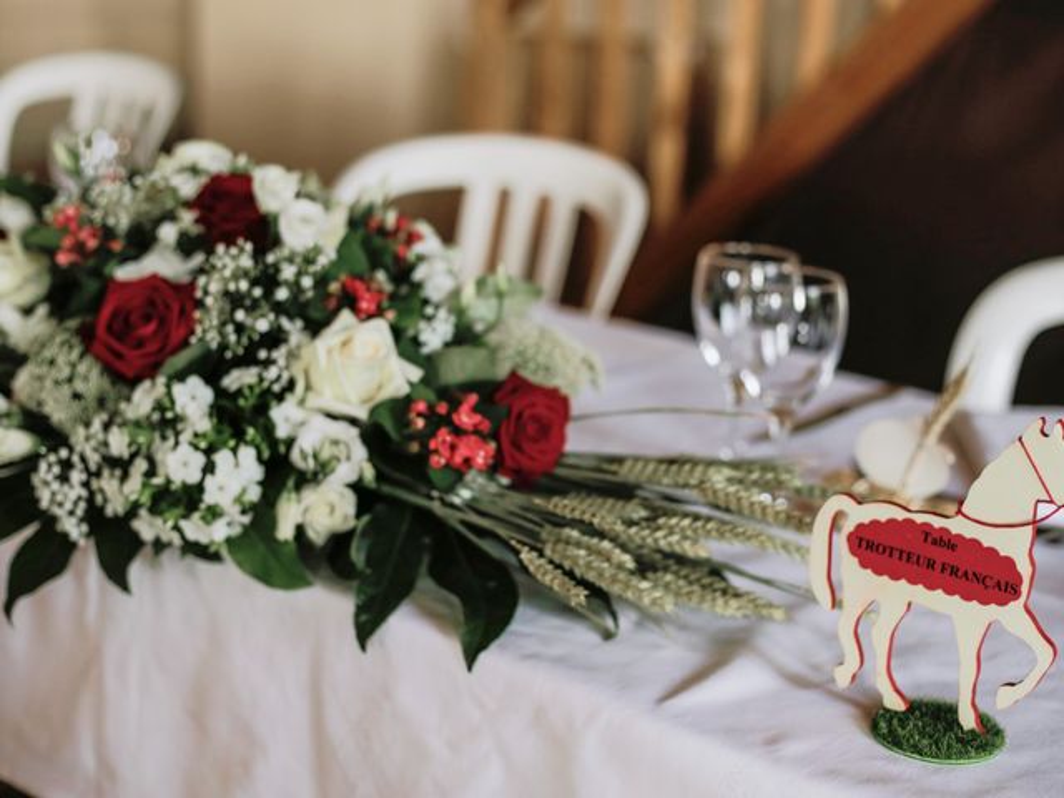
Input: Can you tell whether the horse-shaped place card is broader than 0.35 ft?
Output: Yes
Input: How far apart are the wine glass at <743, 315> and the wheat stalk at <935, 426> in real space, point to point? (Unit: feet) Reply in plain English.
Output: 1 ft or so.
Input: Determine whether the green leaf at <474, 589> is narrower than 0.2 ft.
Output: Yes
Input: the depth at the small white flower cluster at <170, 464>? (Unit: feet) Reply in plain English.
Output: 5 ft.
